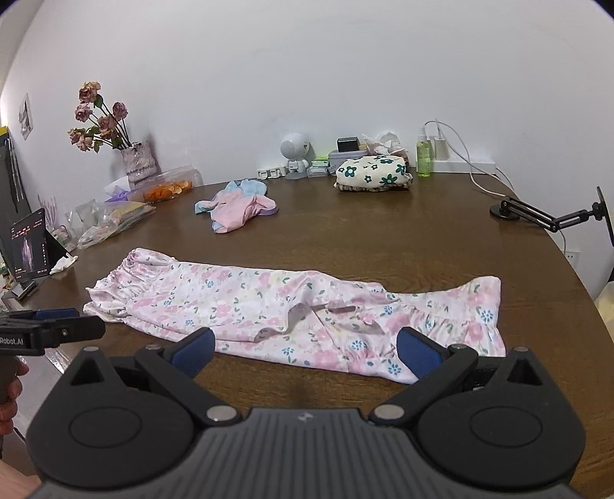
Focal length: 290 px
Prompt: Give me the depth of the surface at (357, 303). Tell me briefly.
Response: The camera sees the surface at (357, 303) at a depth of 26 centimetres.

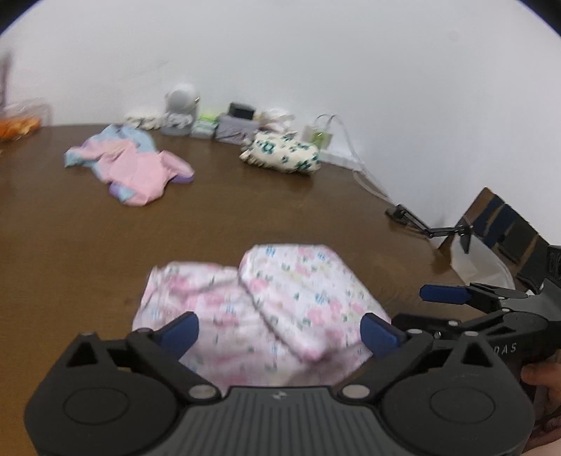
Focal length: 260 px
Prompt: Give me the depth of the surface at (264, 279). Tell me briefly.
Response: The camera sees the surface at (264, 279) at a depth of 22 centimetres.

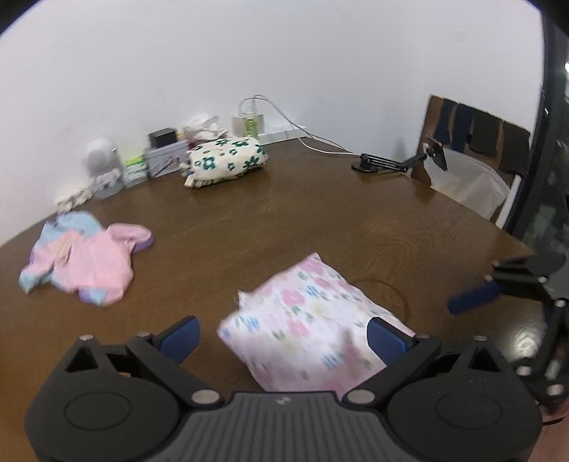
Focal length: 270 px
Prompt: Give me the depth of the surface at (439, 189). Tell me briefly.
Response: The camera sees the surface at (439, 189) at a depth of 69 centimetres.

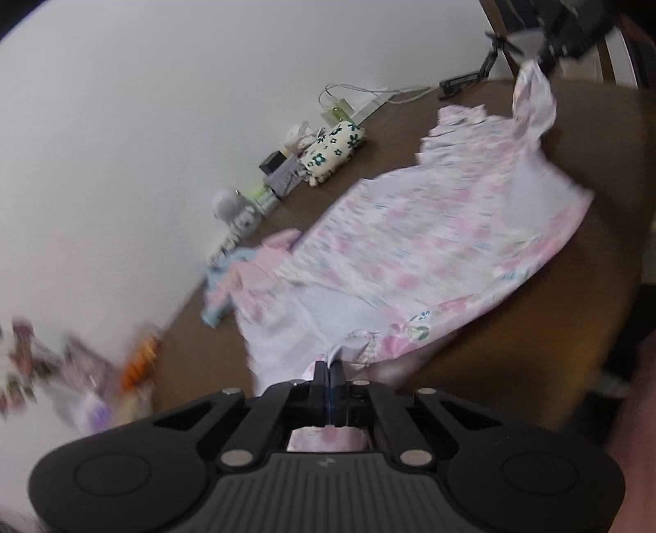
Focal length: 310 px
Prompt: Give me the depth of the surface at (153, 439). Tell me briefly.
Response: The camera sees the surface at (153, 439) at a depth of 6 centimetres.

